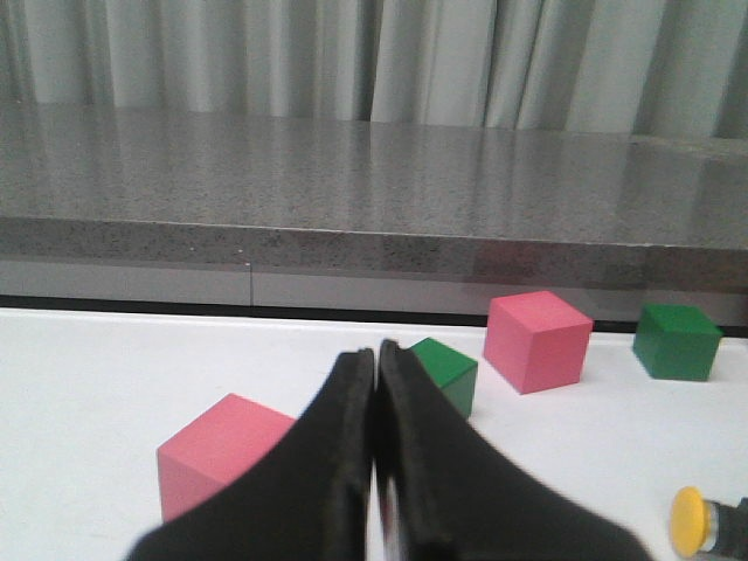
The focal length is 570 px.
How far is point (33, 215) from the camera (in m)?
0.527
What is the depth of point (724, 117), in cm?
114.5
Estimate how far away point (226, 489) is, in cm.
6.9
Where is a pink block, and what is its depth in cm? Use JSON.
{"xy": [539, 333], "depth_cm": 45.4}
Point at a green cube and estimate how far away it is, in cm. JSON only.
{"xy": [676, 341], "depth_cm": 49.0}
